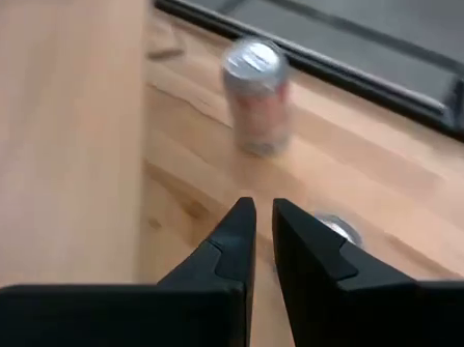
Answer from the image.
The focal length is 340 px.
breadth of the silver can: 5.8 cm.
